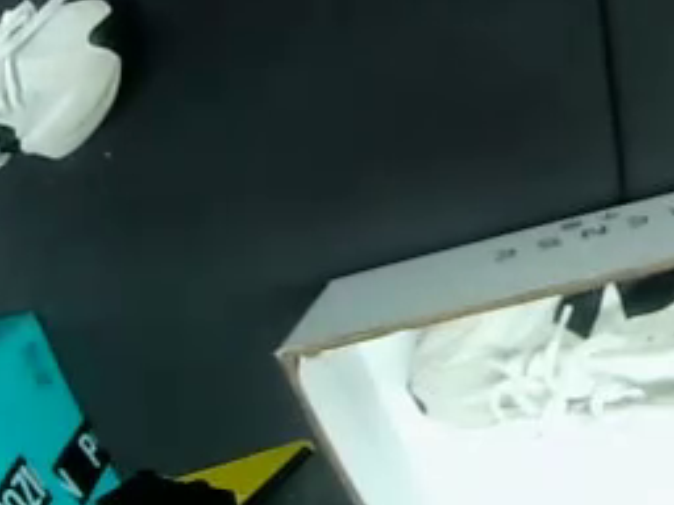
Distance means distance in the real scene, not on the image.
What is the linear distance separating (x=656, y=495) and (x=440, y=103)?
356 millimetres

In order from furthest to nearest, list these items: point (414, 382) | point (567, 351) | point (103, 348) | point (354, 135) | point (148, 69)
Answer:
point (103, 348) → point (148, 69) → point (354, 135) → point (414, 382) → point (567, 351)

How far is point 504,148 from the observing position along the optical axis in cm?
33.2

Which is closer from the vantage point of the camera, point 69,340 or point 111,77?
point 111,77

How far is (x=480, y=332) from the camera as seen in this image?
290 millimetres

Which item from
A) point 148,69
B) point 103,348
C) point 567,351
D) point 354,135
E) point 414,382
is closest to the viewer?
point 567,351

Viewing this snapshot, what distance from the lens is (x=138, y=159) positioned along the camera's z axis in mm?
423

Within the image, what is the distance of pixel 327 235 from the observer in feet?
1.279

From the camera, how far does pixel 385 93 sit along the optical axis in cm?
34.5

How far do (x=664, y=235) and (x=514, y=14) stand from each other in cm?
16.2

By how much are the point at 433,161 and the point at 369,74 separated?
0.070 m

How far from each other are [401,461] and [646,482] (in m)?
0.200

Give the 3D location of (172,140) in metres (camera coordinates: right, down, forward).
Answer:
(-0.129, -0.082, 0.407)

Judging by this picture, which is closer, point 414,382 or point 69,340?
point 414,382

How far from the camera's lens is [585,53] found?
0.973ft

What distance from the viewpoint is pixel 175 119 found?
40.1 cm

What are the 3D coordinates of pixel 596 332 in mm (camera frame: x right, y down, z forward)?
(131, 42, 260)

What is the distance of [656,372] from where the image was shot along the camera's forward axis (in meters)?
0.247

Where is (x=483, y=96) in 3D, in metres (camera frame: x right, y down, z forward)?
(0.087, -0.097, 0.326)

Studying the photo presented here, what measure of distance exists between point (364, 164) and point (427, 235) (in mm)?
63

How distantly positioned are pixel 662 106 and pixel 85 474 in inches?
25.00

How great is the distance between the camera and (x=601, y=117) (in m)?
0.305
